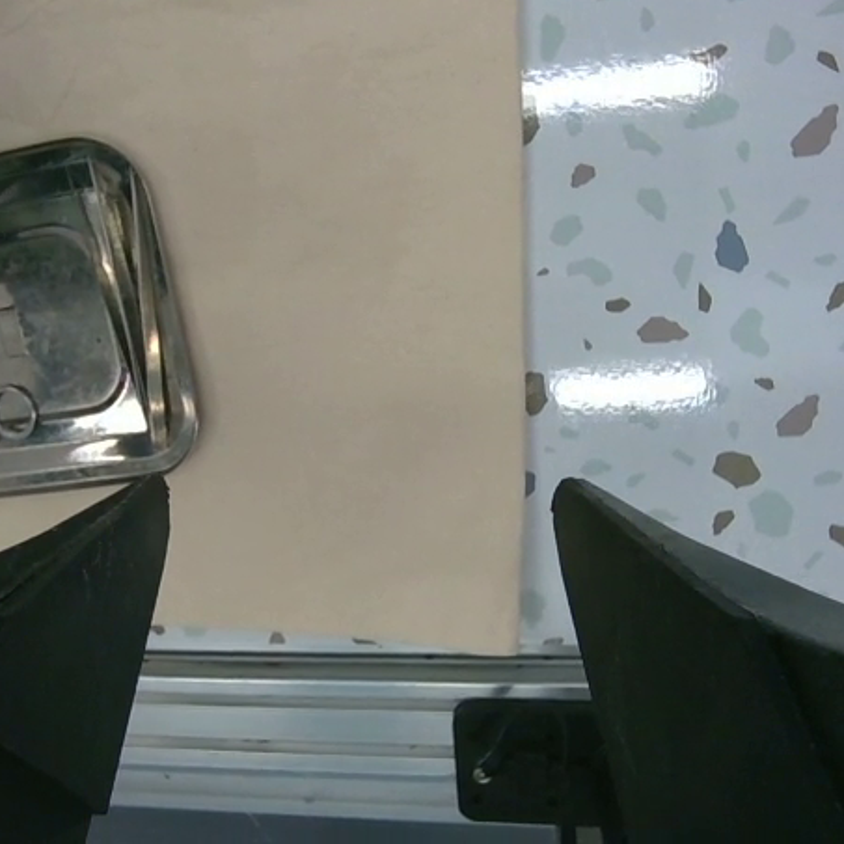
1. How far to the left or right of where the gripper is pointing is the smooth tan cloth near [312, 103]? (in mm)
left 23 millimetres
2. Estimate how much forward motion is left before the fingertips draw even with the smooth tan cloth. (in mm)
223 millimetres
